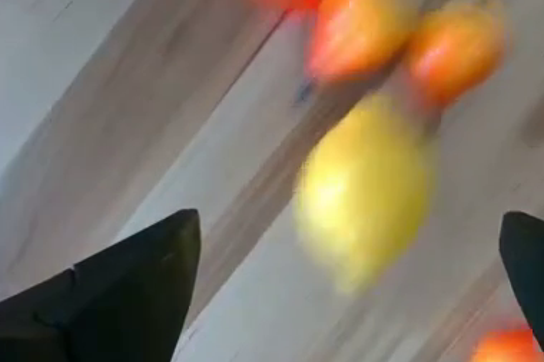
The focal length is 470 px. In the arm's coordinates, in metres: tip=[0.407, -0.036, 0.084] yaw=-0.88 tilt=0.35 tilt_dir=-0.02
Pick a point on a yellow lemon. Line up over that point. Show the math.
Yellow lemon: at (364, 186)
Where the gripper would land: (307, 202)
Gap right in the picture ≈ 0.016 m
Gap up in the picture ≈ 0.006 m
Picture right, in the arm's axes = (cos(yaw), sin(yaw)) = (cos(-0.88), sin(-0.88)) = (0.637, -0.771)
Picture up, in the arm's axes = (-sin(yaw), cos(yaw)) = (0.771, 0.637)
Move = gap right · picture right + gap up · picture up = 0.016 · (0.637, -0.771) + 0.006 · (0.771, 0.637) = (0.015, -0.009) m
Goal = tip + move = (0.407, -0.036) + (0.015, -0.009) = (0.422, -0.045) m
Length of the move = √(0.015² + (-0.009)²) = 0.017 m
Already lined up (within 0.02 m)? 0.017 < 0.02, so yes
